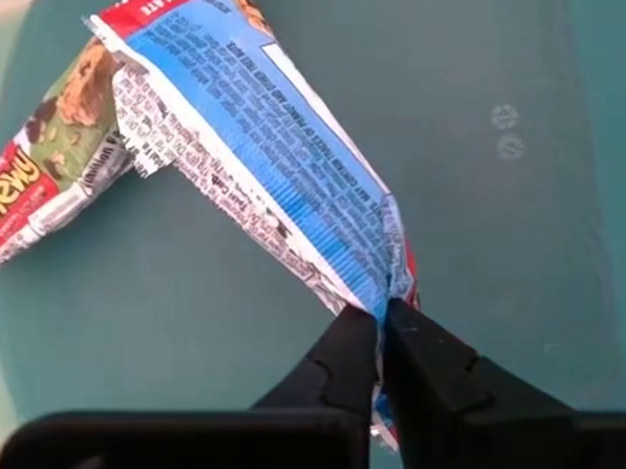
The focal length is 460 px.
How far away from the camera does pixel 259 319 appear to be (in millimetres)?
155

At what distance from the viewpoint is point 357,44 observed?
138mm

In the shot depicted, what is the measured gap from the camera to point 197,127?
9.1 cm

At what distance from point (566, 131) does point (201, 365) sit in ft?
0.455

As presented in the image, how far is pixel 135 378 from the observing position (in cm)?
16.7

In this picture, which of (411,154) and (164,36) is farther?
(411,154)

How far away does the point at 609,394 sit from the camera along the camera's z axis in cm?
13.5

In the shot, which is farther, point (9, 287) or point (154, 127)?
point (9, 287)

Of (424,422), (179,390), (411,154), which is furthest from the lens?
(179,390)

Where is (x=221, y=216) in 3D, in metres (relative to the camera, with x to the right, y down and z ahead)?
(-0.030, -0.006, 0.153)

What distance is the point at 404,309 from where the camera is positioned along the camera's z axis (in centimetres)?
9.6

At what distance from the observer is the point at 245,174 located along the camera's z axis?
9.2cm

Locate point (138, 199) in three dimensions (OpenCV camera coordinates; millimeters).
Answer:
(-59, -12, 159)

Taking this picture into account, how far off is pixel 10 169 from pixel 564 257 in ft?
0.576

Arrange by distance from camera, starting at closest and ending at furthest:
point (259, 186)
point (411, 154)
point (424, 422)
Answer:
point (424, 422)
point (259, 186)
point (411, 154)

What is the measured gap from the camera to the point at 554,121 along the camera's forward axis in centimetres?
13.0

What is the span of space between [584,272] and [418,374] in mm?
88

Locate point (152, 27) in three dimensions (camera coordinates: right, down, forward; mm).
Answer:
(-33, -43, 97)

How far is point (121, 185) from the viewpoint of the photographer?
0.159 m

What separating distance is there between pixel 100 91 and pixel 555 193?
0.136 meters

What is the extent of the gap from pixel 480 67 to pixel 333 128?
5.9 centimetres

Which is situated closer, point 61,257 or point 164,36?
point 164,36

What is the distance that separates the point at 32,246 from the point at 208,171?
0.106m
